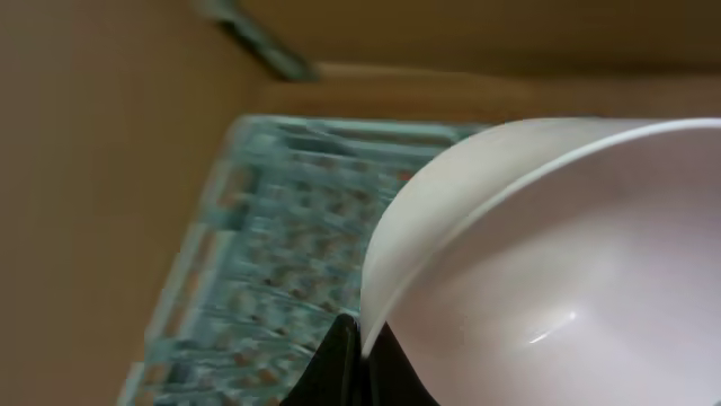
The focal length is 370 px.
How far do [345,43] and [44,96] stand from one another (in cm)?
40.2

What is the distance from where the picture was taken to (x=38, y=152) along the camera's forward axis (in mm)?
465

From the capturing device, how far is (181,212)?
0.632 metres

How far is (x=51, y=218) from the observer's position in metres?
0.486

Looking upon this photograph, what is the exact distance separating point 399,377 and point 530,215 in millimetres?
80

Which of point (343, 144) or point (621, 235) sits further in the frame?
point (343, 144)

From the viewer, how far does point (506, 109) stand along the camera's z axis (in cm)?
45.0

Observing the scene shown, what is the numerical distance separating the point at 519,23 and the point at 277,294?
43.6 centimetres

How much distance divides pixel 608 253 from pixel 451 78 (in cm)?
43.3

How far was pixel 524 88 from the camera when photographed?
0.448m

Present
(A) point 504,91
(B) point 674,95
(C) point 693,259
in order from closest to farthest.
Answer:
(C) point 693,259 → (B) point 674,95 → (A) point 504,91

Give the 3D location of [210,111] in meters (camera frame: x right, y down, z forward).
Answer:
(-0.267, -0.164, 0.645)

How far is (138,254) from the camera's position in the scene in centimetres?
58.3

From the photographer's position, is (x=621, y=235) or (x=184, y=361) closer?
(x=621, y=235)

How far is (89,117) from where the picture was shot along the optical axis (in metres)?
0.503

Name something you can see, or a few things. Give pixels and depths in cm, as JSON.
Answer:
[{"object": "pink bowl", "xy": [563, 259], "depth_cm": 12.8}]

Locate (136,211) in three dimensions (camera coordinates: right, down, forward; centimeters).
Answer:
(-35.3, 1.2, 57.1)

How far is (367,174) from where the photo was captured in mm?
495
